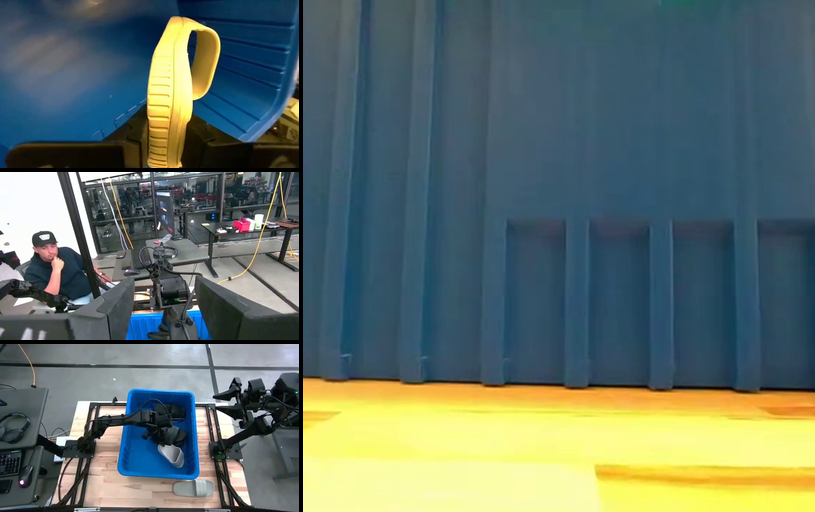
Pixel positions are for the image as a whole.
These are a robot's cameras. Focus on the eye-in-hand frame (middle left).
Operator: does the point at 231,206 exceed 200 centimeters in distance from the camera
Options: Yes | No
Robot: Yes
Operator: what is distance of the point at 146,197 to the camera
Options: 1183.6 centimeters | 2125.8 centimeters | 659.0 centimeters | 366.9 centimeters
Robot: 366.9 centimeters
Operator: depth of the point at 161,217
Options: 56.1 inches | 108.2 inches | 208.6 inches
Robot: 56.1 inches
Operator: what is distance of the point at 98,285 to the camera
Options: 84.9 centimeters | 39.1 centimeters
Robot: 84.9 centimeters
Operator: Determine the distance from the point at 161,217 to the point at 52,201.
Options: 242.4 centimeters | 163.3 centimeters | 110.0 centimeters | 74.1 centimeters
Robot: 242.4 centimeters
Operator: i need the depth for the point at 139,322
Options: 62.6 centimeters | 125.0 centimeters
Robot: 62.6 centimeters
